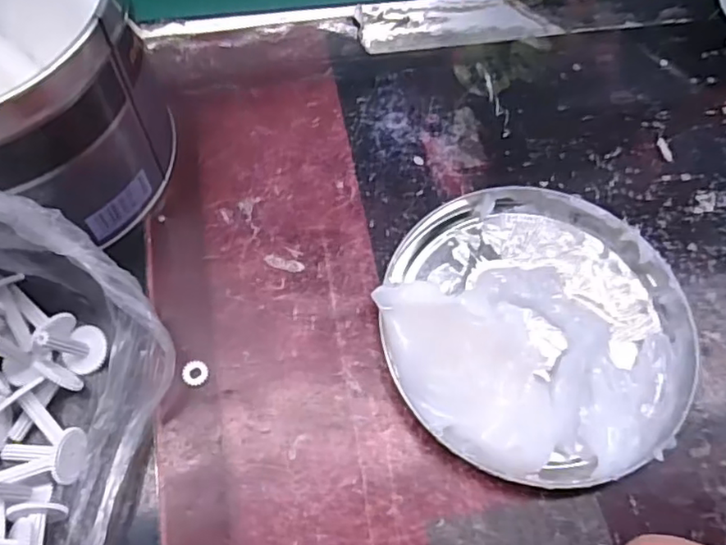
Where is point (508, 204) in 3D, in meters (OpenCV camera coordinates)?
(0.069, -0.032, 0.296)

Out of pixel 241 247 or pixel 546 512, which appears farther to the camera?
pixel 241 247

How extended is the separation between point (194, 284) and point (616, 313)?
7.38 inches

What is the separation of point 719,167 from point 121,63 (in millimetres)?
284

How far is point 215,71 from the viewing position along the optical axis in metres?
0.317

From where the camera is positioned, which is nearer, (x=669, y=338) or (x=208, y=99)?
(x=669, y=338)

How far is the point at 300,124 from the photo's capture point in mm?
307

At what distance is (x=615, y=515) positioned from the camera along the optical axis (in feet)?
0.794

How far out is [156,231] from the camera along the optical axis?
0.906ft

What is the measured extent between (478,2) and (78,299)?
0.886 feet

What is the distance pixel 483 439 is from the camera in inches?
9.27

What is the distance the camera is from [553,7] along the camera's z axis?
354mm

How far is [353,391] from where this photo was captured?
253 millimetres

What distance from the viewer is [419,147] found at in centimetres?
30.7

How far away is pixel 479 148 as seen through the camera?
12.16 inches

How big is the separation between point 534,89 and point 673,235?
10.1 centimetres

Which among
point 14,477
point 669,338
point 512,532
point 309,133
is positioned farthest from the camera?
point 309,133

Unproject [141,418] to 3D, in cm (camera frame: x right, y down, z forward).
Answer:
(-8.5, 5.6, 22.7)

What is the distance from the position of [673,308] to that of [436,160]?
12.5cm

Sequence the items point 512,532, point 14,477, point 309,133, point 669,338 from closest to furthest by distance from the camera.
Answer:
1. point 14,477
2. point 512,532
3. point 669,338
4. point 309,133

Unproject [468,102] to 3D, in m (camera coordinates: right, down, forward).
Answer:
(0.054, -0.089, 0.321)

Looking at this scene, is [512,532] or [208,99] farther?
[208,99]
